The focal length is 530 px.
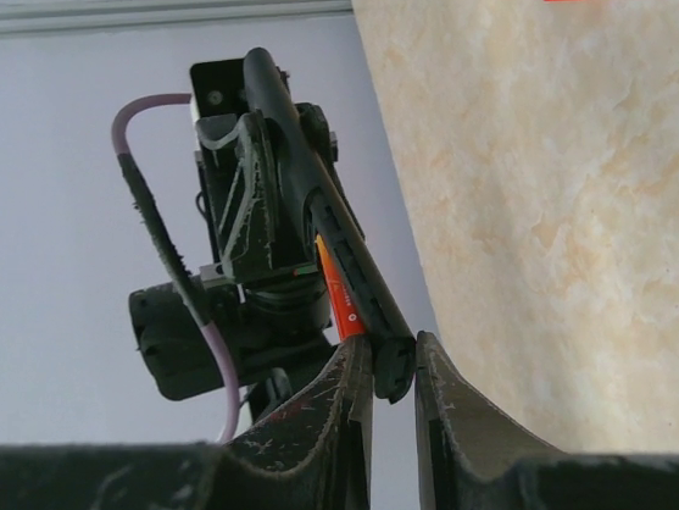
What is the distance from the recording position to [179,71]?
0.83 m

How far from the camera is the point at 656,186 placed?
1.059 feet

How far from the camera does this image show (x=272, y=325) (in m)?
0.34

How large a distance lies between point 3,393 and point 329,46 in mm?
675

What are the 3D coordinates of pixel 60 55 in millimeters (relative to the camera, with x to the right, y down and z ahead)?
(-391, -281, 804)

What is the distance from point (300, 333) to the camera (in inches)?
13.63

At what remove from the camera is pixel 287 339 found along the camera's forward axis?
349 mm

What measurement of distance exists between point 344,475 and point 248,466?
0.111 ft

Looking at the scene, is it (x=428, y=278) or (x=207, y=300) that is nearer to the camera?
(x=207, y=300)

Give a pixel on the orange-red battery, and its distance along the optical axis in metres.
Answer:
(334,292), 0.153 metres

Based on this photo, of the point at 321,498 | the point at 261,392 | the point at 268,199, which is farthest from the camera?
the point at 261,392

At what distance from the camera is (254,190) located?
0.21 metres

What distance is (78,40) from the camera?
811mm

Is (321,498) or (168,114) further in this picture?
(168,114)

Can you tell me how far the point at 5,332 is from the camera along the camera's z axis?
0.73 metres

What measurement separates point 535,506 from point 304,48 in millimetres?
908

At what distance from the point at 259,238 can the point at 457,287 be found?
1.560ft

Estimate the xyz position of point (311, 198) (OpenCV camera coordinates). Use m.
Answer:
(-0.008, -0.018, 0.170)
